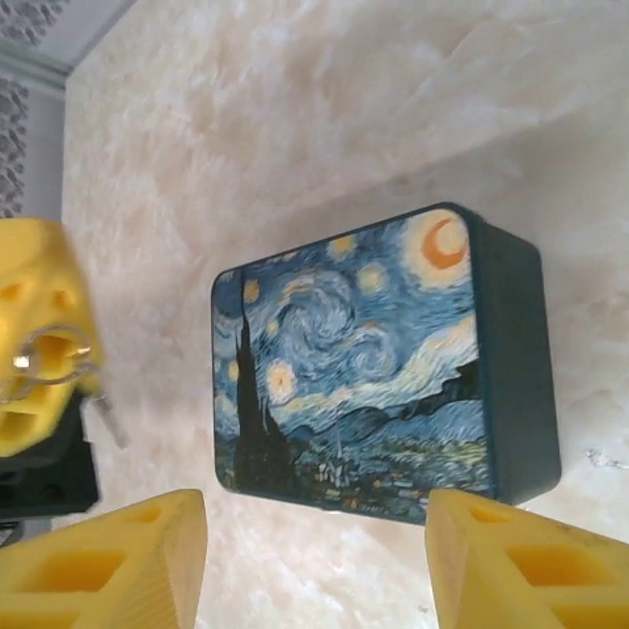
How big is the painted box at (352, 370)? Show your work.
Actual size ≈ 18.1 cm
Endpoints: (214, 384), (548, 352)
Size in the image = √((548 - 214)² + (384 - 352)²) = 336 px
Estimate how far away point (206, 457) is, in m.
0.437
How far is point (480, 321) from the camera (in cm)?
19.3
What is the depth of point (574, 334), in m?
0.239
